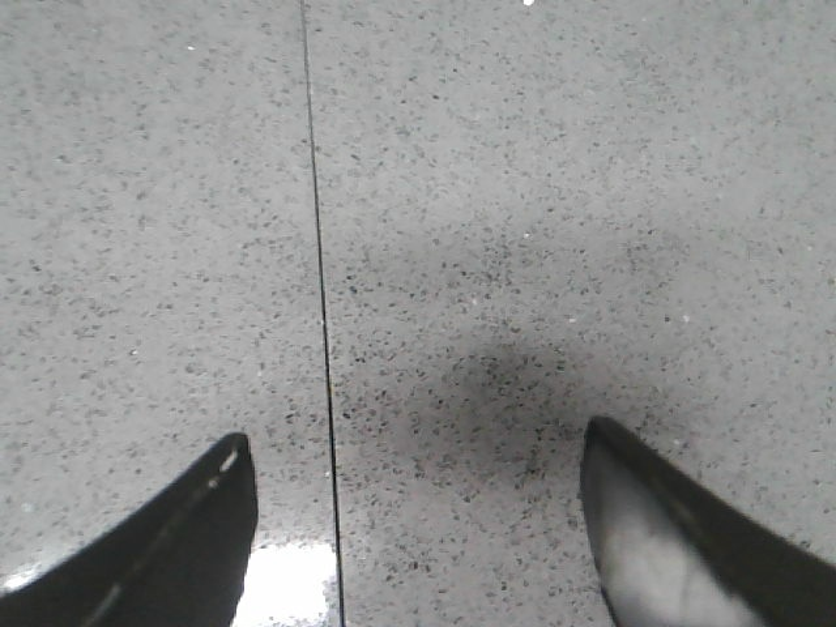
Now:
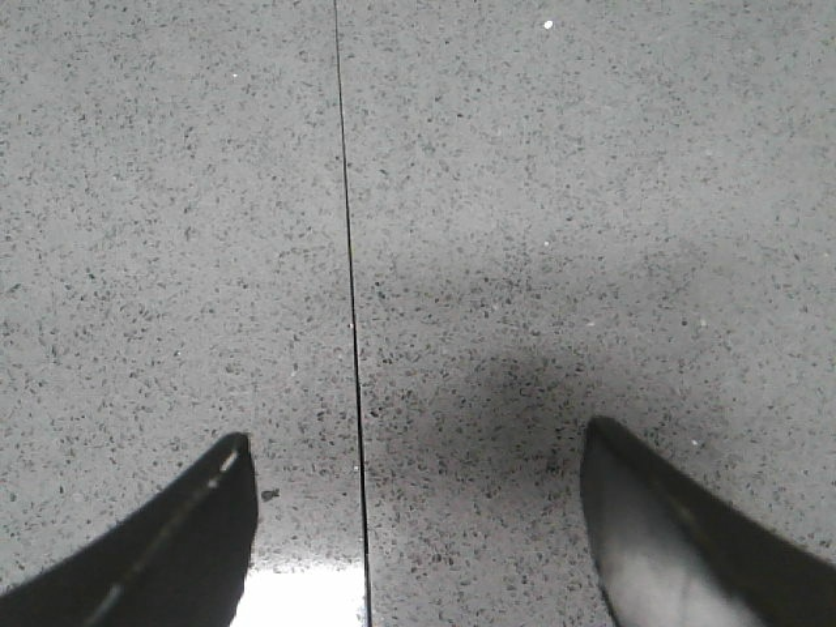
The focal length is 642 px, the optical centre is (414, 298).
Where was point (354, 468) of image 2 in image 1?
[326, 473]
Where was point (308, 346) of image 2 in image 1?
[276, 344]
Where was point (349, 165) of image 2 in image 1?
[317, 149]
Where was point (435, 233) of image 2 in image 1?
[410, 223]
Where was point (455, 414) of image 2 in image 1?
[432, 415]
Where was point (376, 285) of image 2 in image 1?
[348, 279]
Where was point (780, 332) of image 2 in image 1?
[762, 328]
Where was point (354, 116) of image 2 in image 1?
[323, 96]
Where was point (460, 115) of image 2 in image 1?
[436, 97]
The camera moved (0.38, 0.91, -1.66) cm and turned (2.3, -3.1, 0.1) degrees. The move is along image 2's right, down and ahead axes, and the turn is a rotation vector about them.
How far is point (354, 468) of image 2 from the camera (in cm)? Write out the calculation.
In image 1: (326, 473)
Lens distortion: small
Without the rotation = (326, 473) rotated by (-2.3, 3.1, -0.1) degrees = (361, 500)
Shift in y = 500 - 468 = 32 px
Pixels from centre = 500 - 298 = 202 px
Depth = (focal length * move down - pixels from centre * move ahead) / shift = (642 * 0.91 - 202 * (-1.66)) / 32 = (584.22 - (-335.32)) / 32 = 919.54 / 32 = 28.7 cm
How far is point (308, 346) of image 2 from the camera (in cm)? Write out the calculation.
In image 1: (276, 344)
Lens distortion: small
Without the rotation = (276, 344) rotated by (-2.3, 3.1, -0.1) degrees = (312, 370)
Shift in y = 370 - 346 = 24 px
Pixels from centre = 370 - 298 = 72 px
Depth = (focal length * move down - pixels from centre * move ahead) / shift = (642 * 0.91 - 72 * (-1.66)) / 24 = (584.22 - (-119.52)) / 24 = 703.74 / 24 = 29.3 cm
